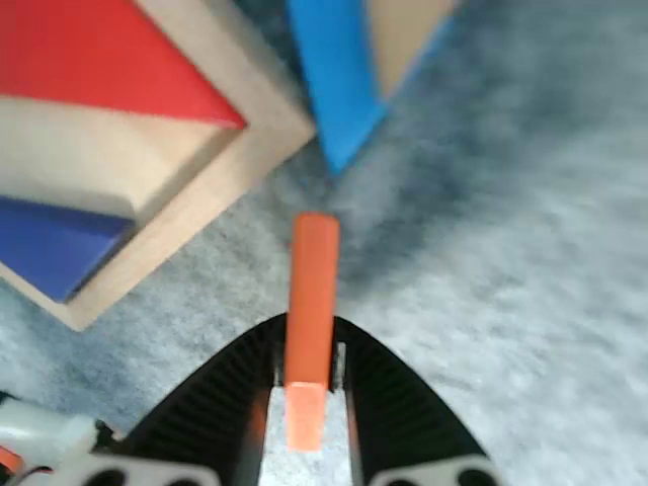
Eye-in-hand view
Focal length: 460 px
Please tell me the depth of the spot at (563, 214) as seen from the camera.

0.096 metres

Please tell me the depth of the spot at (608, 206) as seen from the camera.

0.093 metres

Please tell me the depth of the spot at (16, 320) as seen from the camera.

0.183 metres

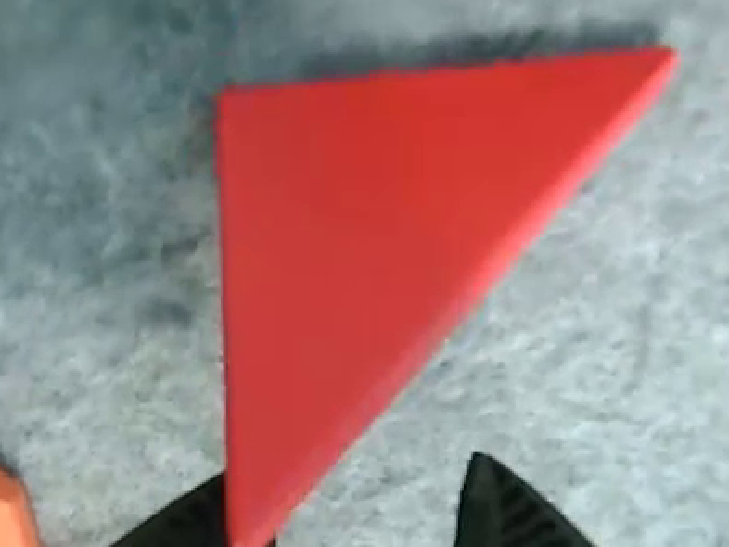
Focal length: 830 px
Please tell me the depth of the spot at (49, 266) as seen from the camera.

0.139 metres

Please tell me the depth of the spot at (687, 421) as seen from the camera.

0.152 metres

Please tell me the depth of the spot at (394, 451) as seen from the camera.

0.151 metres

